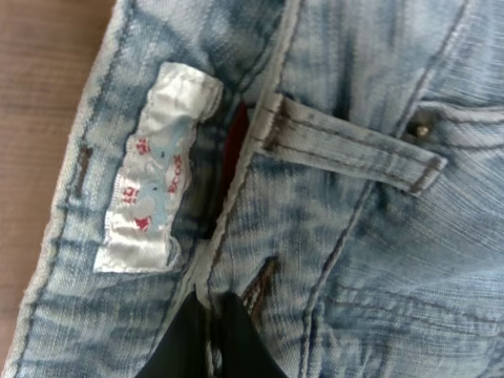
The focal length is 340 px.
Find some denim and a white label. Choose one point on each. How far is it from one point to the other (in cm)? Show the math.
Denim: at (394, 214), depth ~ 13.1 cm
White label: at (184, 95), depth ~ 9.4 cm
Offset in the image plane ~ 8.6 cm
Depth offset = 13.1 - 9.4 = 3.7 cm
Distance = sqrt(offset in the image plane**2 + depth offset**2) = sqrt(8.6**2 + 3.7**2) = 9.4 cm
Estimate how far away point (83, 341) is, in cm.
9.8
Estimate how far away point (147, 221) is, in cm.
9.7
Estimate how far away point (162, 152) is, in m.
0.094
